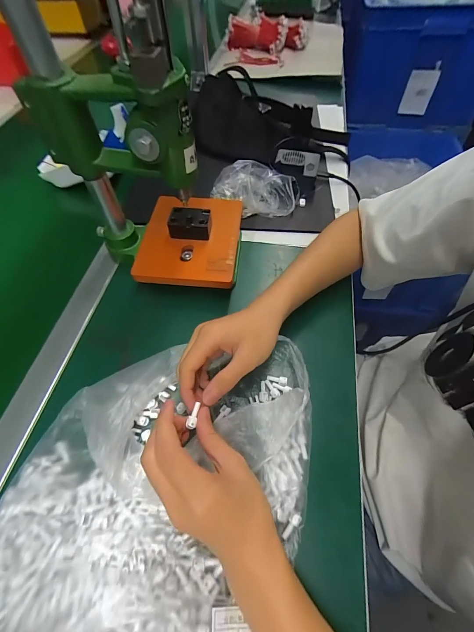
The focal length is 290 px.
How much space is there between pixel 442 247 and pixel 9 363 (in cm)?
81.2

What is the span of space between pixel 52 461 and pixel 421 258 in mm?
426

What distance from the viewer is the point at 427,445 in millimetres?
322

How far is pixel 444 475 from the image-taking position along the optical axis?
0.295m

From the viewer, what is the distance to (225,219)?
0.424m

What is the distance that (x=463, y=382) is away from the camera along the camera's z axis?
0.869 ft

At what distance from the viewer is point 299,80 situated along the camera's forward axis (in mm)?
740

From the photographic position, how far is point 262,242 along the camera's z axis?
458mm

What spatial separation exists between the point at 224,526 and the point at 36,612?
0.529 feet

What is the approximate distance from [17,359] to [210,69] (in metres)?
0.939

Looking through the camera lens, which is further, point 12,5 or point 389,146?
point 389,146

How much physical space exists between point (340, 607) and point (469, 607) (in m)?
0.141

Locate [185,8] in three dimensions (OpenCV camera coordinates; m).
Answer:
(-0.121, -0.728, 0.682)

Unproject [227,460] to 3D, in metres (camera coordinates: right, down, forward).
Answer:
(-0.008, 0.119, 0.236)

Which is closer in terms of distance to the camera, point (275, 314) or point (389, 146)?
point (275, 314)

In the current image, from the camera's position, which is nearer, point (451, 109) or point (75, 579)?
point (75, 579)

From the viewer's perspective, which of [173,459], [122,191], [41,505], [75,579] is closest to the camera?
[173,459]

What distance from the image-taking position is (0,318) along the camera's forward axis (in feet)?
2.041

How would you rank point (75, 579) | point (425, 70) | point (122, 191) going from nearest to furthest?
point (75, 579) < point (122, 191) < point (425, 70)

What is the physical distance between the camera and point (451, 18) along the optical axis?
2.249 ft

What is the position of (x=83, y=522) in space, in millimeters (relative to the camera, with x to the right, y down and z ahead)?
(-135, 181, 253)

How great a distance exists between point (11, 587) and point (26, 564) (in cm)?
1.4

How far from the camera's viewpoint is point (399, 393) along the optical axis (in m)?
0.350
